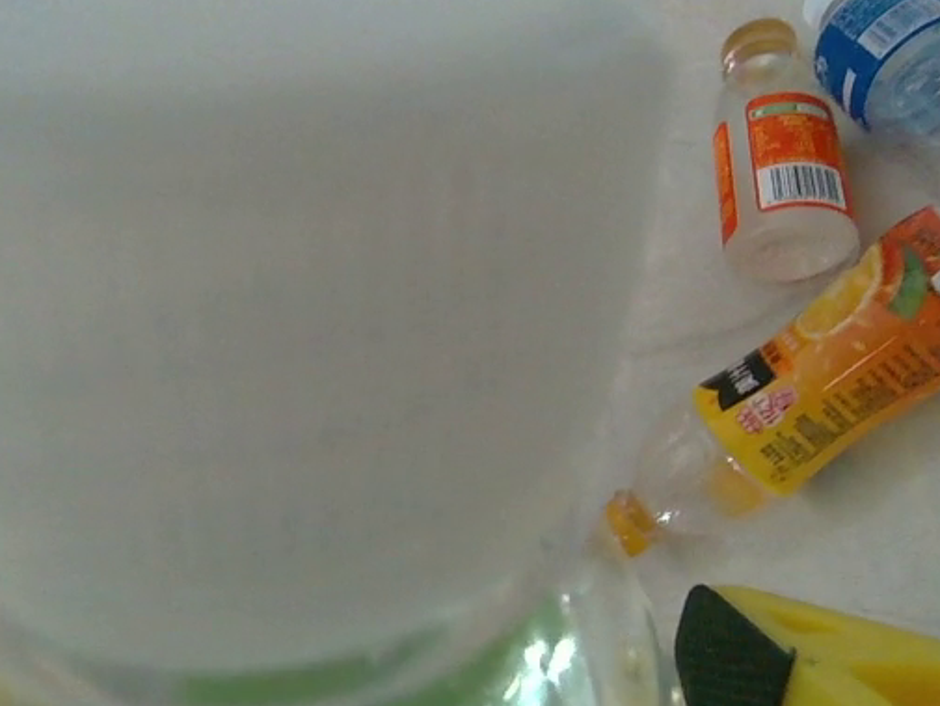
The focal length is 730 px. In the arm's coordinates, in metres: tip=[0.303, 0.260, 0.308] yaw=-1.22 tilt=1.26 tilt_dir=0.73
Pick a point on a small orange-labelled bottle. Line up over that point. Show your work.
Small orange-labelled bottle: at (782, 162)
Spot straight below the gripper: right of the image
Error right in the image ≈ 0.019 m (measured in the arm's xy plane; from this camera angle, the point appears left of the landing spot)
Error up in the image ≈ 0.247 m
Image right, in the arm's axes = (cos(yaw), sin(yaw)) = (cos(-1.22), sin(-1.22)) = (0.344, -0.939)
Image up, in the arm's axes = (-sin(yaw), cos(yaw)) = (0.939, 0.344)
Move = error right * image right + error up * image up = 0.019 * (0.344, -0.939) + 0.247 * (0.939, 0.344) = (0.238, 0.067) m
New position = tip + move = (0.303, 0.260) + (0.238, 0.067) = (0.541, 0.327) m
Length of the move = sqrt(0.238^2 + 0.067^2) = 0.247 m
Lined up to begin with (within 0.02 m)? 0.247 >= 0.02, so no
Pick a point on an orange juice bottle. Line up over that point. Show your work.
Orange juice bottle: at (838, 366)
Spot straight below the gripper: right of the image
Error right in the image ≈ 0.004 m
Error up in the image ≈ 0.141 m
Image right, in the arm's axes = (cos(yaw), sin(yaw)) = (cos(-1.22), sin(-1.22)) = (0.344, -0.939)
Image up, in the arm's axes = (-sin(yaw), cos(yaw)) = (0.939, 0.344)
Move = error right * image right + error up * image up = 0.004 * (0.344, -0.939) + 0.141 * (0.939, 0.344) = (0.134, 0.045) m
New position = tip + move = (0.303, 0.260) + (0.134, 0.045) = (0.437, 0.305) m
Length of the move = sqrt(0.134^2 + 0.045^2) = 0.141 m
Lined up to begin with (within 0.02 m)? 0.141 >= 0.02, so no
